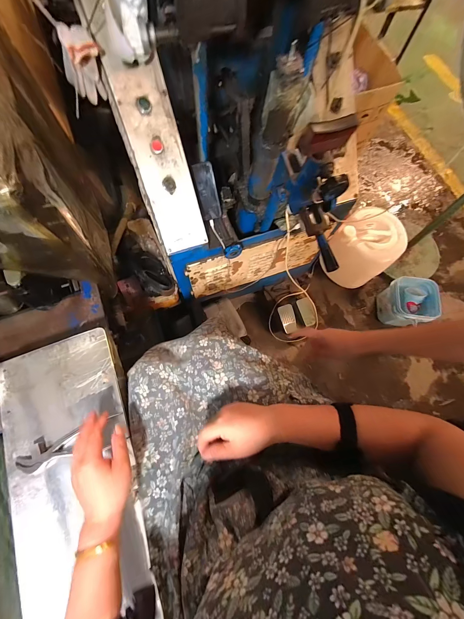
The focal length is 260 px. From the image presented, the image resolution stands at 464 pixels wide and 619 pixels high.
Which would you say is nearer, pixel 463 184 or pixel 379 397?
pixel 379 397

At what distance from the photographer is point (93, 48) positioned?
54.8cm

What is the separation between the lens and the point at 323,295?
1.452 m

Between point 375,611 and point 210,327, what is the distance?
0.483 m

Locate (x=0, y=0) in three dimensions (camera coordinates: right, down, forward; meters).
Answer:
(-0.525, -0.701, 0.592)

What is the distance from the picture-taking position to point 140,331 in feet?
3.285

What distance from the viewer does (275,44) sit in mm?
708

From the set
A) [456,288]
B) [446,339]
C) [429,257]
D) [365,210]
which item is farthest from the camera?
[456,288]

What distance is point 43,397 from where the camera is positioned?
0.518m

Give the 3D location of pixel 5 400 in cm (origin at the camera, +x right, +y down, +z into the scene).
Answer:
(-44.6, 17.9, 51.2)

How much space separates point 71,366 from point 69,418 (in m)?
0.101

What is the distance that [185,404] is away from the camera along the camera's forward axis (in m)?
0.485

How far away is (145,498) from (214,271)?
687 mm

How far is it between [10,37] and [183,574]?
42.59 inches

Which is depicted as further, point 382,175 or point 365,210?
point 382,175

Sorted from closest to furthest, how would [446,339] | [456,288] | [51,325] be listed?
[446,339] < [51,325] < [456,288]

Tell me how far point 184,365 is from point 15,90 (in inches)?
22.77

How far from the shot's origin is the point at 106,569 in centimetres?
32.5

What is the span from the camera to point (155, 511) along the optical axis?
0.430 metres

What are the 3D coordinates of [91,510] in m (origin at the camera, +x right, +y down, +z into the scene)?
(-0.191, 0.274, 0.355)

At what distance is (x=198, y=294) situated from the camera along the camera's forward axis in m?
1.076

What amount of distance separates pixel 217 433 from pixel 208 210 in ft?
2.143

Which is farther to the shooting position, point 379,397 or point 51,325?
point 379,397
